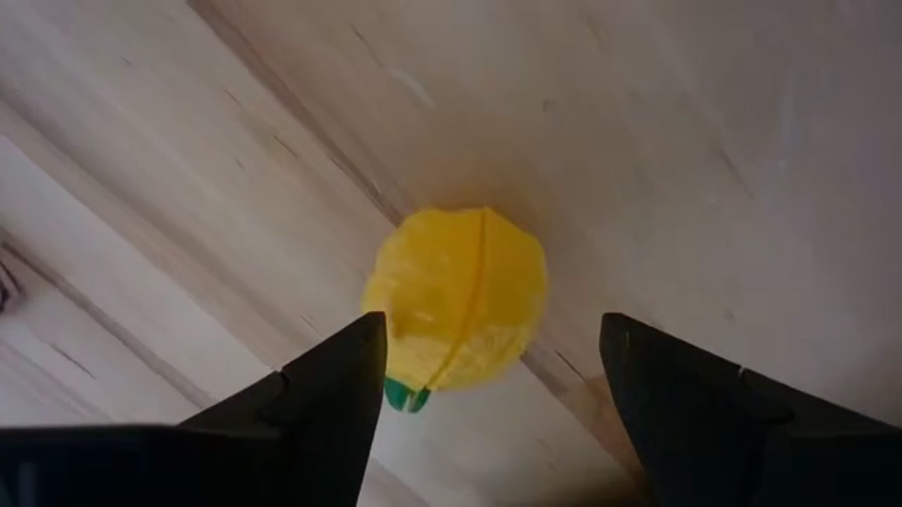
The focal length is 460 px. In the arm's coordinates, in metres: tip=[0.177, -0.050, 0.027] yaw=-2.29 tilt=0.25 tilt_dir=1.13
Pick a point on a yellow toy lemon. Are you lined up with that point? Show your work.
Yellow toy lemon: pixel (458, 303)
Going straight down, the gripper lands at: (496, 337)
Offset right in the image ≈ -0.009 m
Offset up in the image ≈ 0.010 m
Image right, in the arm's axes = (cos(yaw), sin(yaw)) = (cos(-2.29), sin(-2.29)) = (-0.659, -0.752)
Image up, in the arm's axes = (-sin(yaw), cos(yaw)) = (0.752, -0.659)
Move = offset right × image right + offset up × image up = -0.009 × (-0.659, -0.752) + 0.010 × (0.752, -0.659) = (0.013, 0.000) m
Target = tip + move = (0.177, -0.050) + (0.013, 0.000) = (0.190, -0.050) m
Length of the move = √(0.013² + 0.000²) = 0.013 m
Lined up (within 0.02 m)? 0.013 < 0.02, so yes
